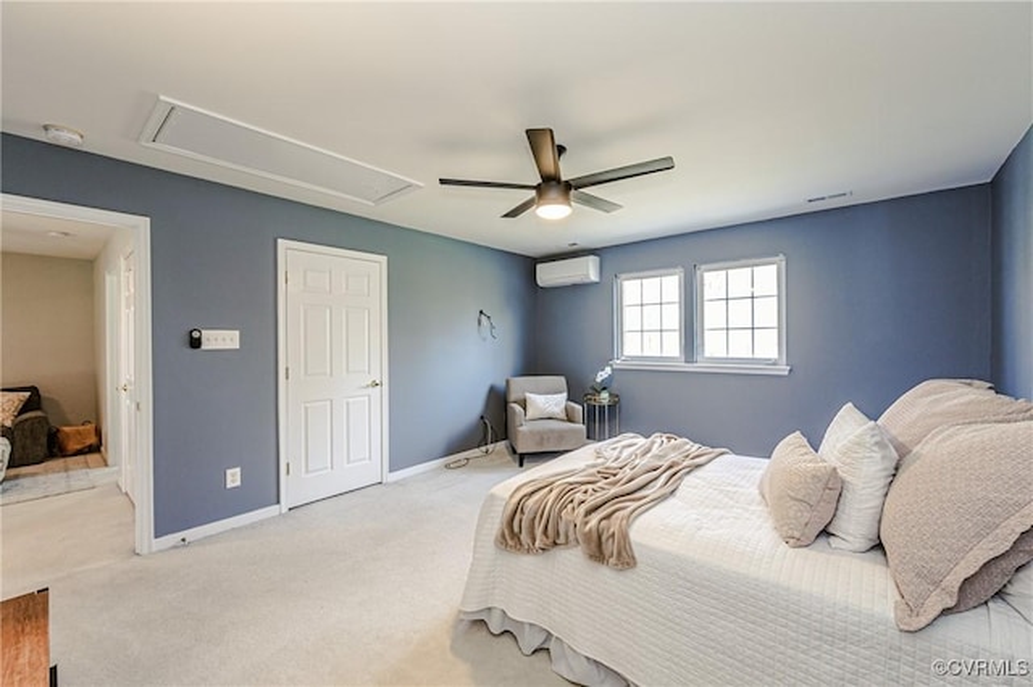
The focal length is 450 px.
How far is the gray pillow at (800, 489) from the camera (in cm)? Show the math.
Opposite edges: (768, 461), (828, 524)
Physical size: about 30.0 cm
Size in pixels = sqrt((828 - 768)^2 + (524 - 461)^2) = 87 px
Distance from the camera = focal length * physical size / size in pixels = 450 * 30.0 / 87 = 155.2 cm
